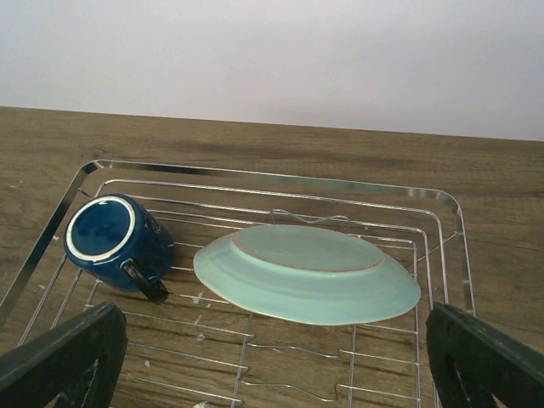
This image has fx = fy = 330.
Operator: Which way should the dark blue mug be pushed to move it toward the middle of the photo, left or right?
Robot: right
Operator: If the centre marker had to be moved to sit on the dark blue mug, should the marker go right or left?
Robot: left
